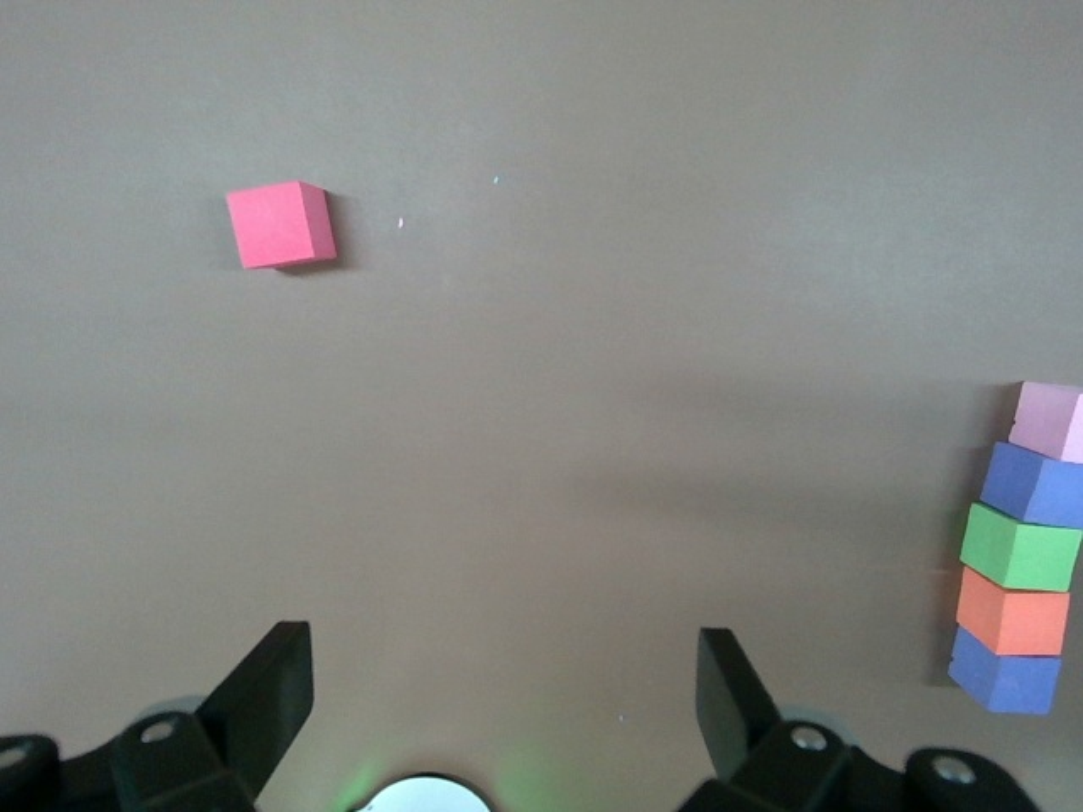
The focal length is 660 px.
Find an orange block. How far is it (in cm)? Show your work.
Pixel: (1017, 621)
Edges: (1001, 653), (1017, 591)
Apparent size = √((1017 − 1001)² + (653 − 591)²) = 64 px
Real size ≈ 6.1 cm
Distance from the camera = focal length × real size / apparent size = 660 × 6.1 / 64 = 62.9 cm
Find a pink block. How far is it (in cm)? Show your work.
Pixel: (280, 220)
Edges: (236, 233), (329, 216)
Apparent size = √((329 − 236)² + (233 − 216)²) = 95 px
Real size ≈ 7.5 cm
Distance from the camera = focal length × real size / apparent size = 660 × 7.5 / 95 = 52.1 cm
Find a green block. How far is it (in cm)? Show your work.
Pixel: (1021, 557)
Edges: (1008, 588), (1026, 523)
Apparent size = √((1026 − 1008)² + (588 − 523)²) = 67 px
Real size ≈ 6.3 cm
Distance from the camera = focal length × real size / apparent size = 660 × 6.3 / 67 = 62.1 cm
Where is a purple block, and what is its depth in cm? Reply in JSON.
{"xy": [1006, 684], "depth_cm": 60.7}
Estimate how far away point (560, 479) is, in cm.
62.2
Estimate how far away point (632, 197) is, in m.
0.569
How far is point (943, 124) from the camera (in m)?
0.558
